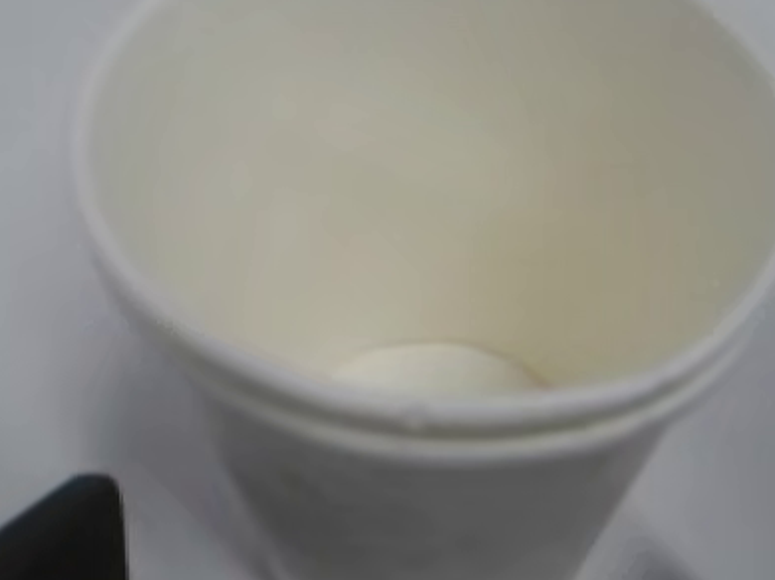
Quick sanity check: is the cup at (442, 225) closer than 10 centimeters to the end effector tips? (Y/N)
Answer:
Y
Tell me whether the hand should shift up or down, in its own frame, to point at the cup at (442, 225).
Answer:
up
